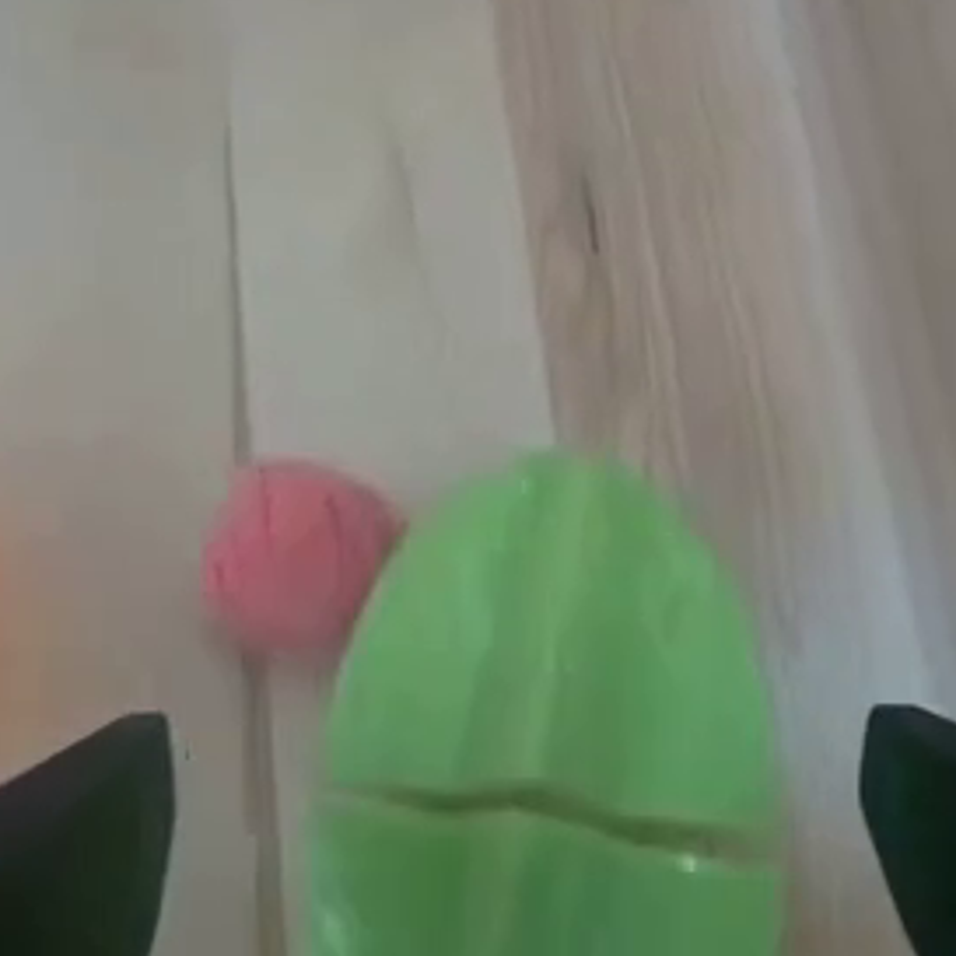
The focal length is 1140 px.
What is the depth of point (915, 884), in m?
0.097
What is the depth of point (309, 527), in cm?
13.7
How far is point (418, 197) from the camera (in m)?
0.172
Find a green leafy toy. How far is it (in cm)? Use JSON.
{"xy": [544, 915], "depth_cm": 10.6}
